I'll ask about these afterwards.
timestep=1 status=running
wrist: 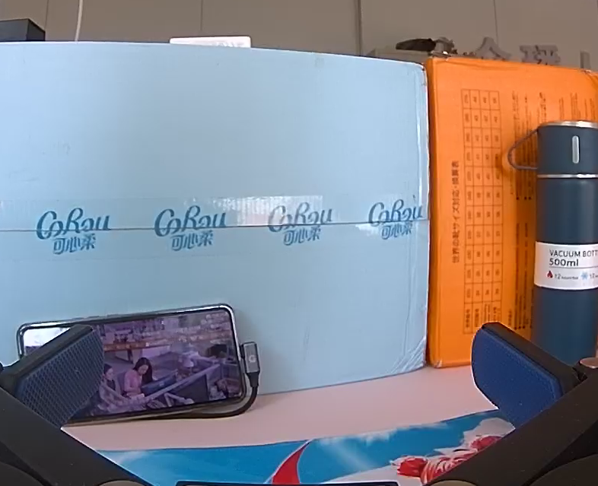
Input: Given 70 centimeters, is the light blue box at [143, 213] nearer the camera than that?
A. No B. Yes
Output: B
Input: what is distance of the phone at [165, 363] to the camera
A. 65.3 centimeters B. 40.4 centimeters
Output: B
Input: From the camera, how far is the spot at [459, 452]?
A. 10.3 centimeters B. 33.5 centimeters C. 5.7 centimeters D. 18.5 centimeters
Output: B
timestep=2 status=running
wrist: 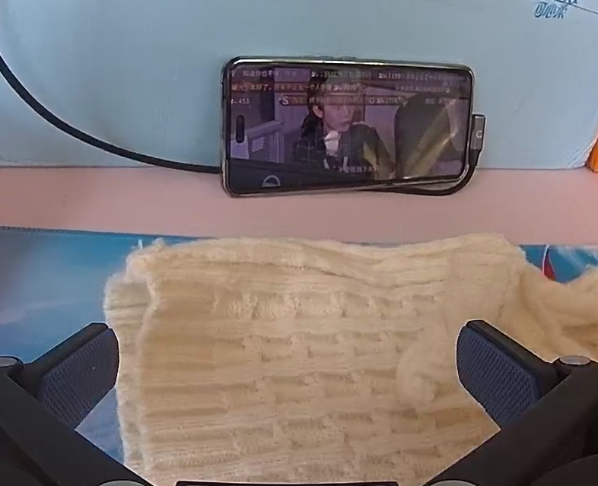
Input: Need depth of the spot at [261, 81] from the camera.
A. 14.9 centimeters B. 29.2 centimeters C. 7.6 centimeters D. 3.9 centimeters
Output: B
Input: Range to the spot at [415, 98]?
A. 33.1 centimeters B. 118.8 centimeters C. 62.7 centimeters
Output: A
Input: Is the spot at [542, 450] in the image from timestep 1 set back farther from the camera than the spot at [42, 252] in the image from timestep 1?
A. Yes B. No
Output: B
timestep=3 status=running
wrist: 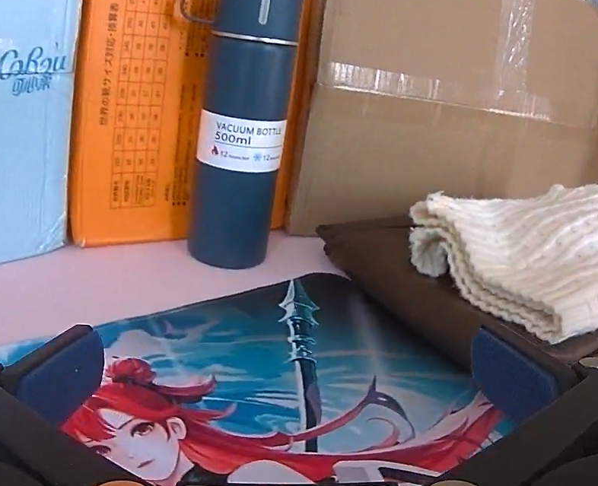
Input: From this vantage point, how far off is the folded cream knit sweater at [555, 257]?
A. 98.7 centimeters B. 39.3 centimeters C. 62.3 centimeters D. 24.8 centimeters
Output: B
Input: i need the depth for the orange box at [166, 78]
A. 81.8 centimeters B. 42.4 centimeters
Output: B
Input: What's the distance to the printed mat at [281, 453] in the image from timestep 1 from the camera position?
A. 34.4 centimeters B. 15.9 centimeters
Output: A
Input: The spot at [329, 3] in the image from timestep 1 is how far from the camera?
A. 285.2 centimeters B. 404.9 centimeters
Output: B
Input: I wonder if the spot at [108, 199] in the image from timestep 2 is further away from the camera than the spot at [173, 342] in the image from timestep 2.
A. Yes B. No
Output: A
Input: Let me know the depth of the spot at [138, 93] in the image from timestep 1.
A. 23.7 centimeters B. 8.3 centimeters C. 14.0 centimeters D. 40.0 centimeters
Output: D
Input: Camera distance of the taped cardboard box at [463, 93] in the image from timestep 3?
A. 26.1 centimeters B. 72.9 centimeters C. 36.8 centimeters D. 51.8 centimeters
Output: D
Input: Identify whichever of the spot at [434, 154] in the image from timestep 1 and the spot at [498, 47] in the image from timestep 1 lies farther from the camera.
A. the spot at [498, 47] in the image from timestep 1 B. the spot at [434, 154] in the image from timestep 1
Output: A
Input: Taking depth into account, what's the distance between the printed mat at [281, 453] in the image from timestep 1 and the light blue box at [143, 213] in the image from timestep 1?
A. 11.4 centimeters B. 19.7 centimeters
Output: B
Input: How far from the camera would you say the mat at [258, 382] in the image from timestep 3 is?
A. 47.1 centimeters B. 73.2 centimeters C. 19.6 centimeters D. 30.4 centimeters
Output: D
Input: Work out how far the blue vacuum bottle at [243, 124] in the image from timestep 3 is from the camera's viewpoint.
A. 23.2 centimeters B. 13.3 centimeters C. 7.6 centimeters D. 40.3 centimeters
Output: D
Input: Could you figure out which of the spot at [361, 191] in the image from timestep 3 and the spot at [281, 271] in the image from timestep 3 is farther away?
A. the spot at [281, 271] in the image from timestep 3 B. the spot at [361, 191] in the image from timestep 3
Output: B
